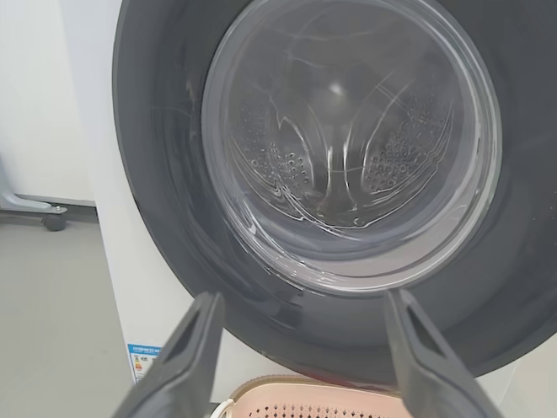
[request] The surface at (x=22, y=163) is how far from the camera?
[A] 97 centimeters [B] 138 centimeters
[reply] A
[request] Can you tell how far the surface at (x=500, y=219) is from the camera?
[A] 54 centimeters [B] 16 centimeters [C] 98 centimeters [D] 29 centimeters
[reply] D
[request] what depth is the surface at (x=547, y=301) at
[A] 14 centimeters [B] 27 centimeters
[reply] B
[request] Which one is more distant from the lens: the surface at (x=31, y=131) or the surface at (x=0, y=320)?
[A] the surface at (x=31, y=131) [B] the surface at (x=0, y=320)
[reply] A
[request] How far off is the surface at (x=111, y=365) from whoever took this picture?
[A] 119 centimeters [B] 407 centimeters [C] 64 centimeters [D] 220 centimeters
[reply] C
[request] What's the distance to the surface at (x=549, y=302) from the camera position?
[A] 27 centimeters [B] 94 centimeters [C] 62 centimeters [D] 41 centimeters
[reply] A
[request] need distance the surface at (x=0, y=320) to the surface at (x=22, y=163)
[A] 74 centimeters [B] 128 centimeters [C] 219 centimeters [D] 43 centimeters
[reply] D
